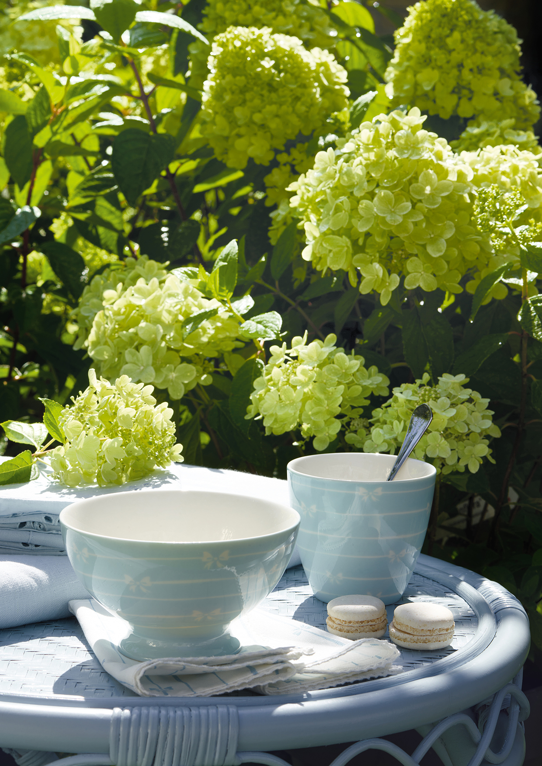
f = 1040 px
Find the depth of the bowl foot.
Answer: about 24.6 inches
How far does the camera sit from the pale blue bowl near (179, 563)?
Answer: about 23.2 inches
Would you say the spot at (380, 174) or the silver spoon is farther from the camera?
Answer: the spot at (380, 174)
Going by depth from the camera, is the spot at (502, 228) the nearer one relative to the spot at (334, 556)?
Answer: no
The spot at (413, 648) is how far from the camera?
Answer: about 26.0 inches
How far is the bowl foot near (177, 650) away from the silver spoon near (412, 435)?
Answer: about 10.2 inches
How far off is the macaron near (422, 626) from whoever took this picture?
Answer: about 25.9 inches
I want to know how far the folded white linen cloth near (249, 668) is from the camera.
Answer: about 24.1 inches
